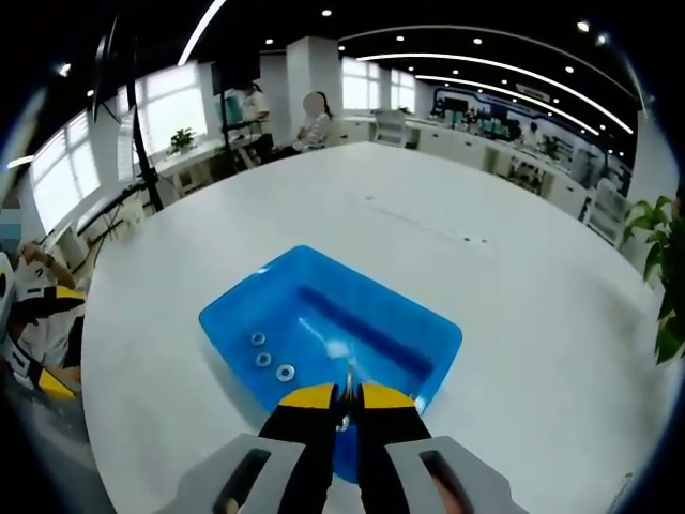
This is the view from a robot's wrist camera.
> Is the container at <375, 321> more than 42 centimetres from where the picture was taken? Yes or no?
No.
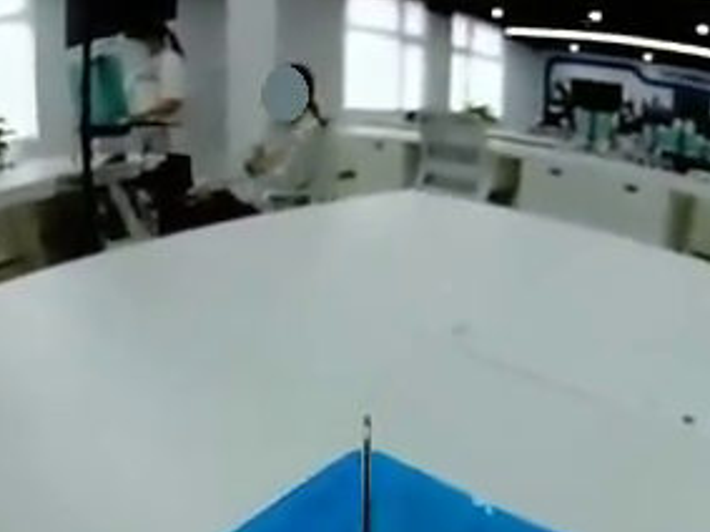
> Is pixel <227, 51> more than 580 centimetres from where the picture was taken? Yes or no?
No.
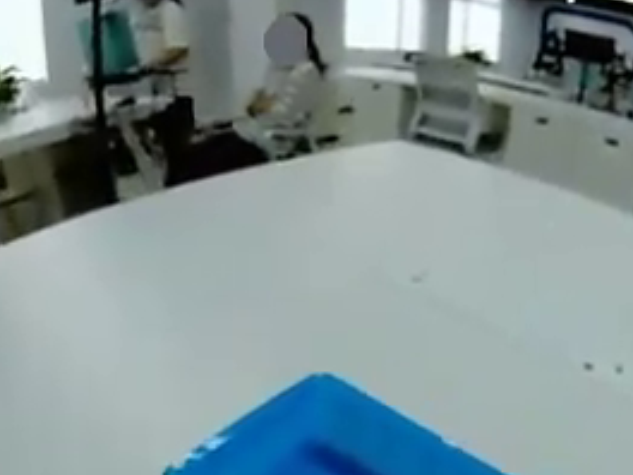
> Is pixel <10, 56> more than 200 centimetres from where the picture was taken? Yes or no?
Yes.
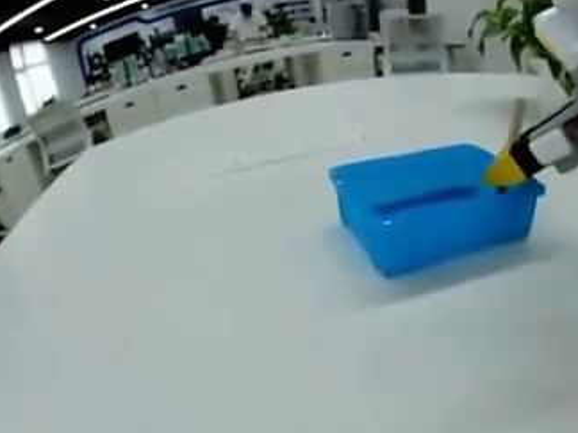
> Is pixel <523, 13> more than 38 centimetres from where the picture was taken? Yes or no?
Yes.
